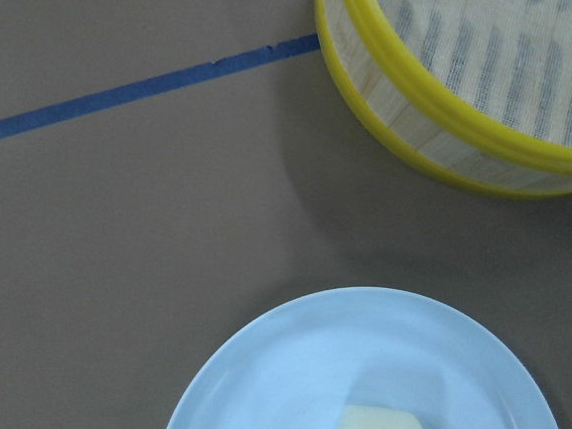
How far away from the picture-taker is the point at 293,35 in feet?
0.822

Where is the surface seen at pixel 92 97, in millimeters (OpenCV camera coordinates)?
(-99, -60, 239)

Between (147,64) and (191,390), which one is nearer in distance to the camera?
(191,390)

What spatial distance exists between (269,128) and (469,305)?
0.137 meters

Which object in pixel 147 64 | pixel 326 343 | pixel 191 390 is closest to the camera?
pixel 191 390

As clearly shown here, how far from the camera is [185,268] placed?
9.00 inches

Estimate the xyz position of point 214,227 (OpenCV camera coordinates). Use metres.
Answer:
(-0.036, 0.007, 0.233)

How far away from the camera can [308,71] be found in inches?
9.77

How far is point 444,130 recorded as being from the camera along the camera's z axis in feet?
0.630

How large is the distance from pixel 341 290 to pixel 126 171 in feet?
0.401

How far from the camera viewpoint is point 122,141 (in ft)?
0.776

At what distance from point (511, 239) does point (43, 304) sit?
0.238 meters

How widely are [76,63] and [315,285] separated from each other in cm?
16.8

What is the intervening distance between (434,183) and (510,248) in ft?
0.172

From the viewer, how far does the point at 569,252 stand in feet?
0.793

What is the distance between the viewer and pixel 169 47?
9.66 inches

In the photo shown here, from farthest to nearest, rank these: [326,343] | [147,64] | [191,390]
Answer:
[147,64], [326,343], [191,390]

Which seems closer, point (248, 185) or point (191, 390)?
point (191, 390)

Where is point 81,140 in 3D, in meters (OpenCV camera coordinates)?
(-0.103, -0.038, 0.235)

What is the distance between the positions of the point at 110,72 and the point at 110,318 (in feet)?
0.411

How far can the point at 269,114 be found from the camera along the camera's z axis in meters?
0.243

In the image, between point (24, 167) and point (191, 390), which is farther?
point (24, 167)

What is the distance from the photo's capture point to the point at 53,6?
9.65 inches
